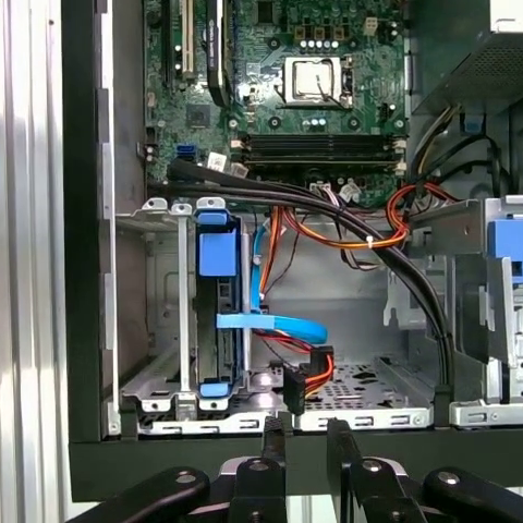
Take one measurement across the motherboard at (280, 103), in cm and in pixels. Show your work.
Actual span ≈ 24.2 cm
Opposite edges: (145, 103), (403, 103)
Span in the image = 403 - 145 = 258 px
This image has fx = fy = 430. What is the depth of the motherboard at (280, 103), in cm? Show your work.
Depth = focal length * actual span / span in the image = 430 * 24.2 / 258 = 40.3 cm
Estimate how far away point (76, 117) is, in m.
0.242
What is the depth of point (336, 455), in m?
0.128
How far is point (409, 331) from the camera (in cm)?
41.5
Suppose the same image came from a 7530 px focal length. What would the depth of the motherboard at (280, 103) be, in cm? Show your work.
Depth = focal length * actual span / span in the image = 7530 * 24.2 / 258 = 706.3 cm
